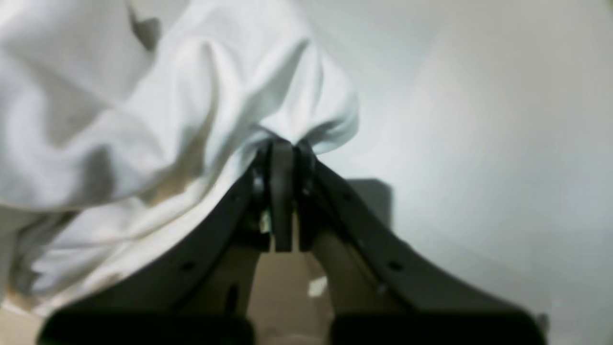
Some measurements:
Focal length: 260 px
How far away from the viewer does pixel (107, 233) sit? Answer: roughly 11.5 centimetres
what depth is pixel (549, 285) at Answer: roughly 9.3 centimetres
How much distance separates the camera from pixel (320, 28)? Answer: roughly 11.0 centimetres
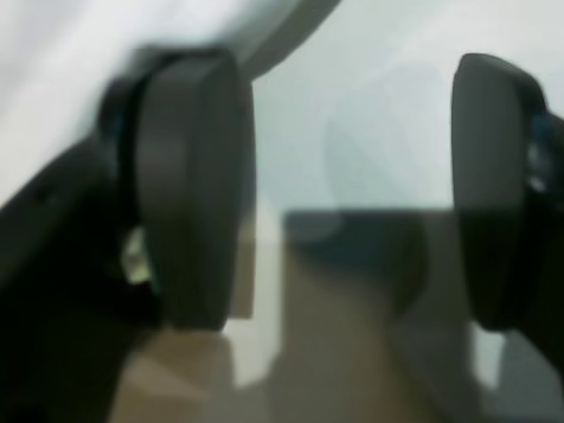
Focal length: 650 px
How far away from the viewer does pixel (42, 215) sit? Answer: roughly 7.9 centimetres
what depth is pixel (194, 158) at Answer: roughly 8.2 centimetres
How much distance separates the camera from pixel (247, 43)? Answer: roughly 10.0 centimetres
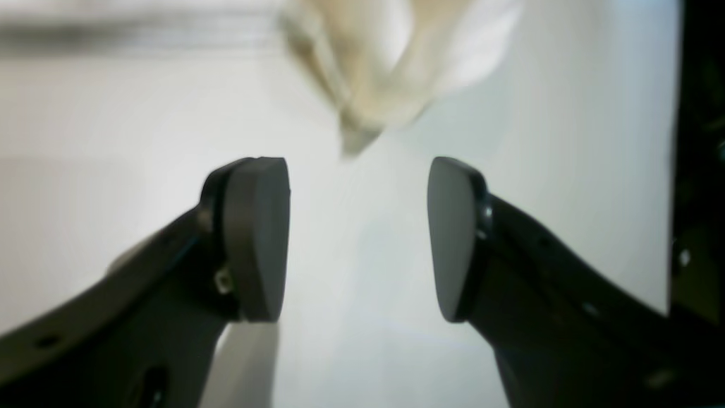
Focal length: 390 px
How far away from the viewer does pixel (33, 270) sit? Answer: roughly 13.3 centimetres
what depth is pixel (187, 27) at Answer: roughly 17.1 centimetres
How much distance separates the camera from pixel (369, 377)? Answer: roughly 20.1 centimetres
